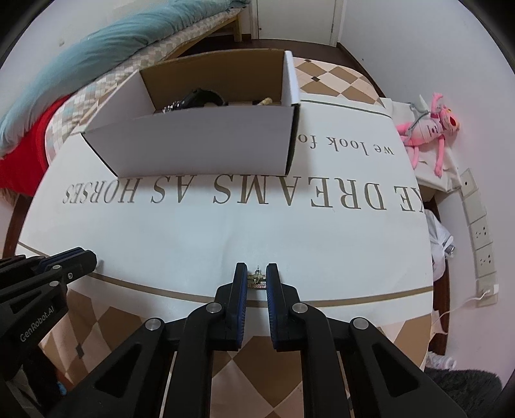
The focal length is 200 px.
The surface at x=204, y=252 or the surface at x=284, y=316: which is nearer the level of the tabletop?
surface at x=204, y=252
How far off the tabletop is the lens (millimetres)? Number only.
137
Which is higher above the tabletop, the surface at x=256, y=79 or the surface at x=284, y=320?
surface at x=284, y=320
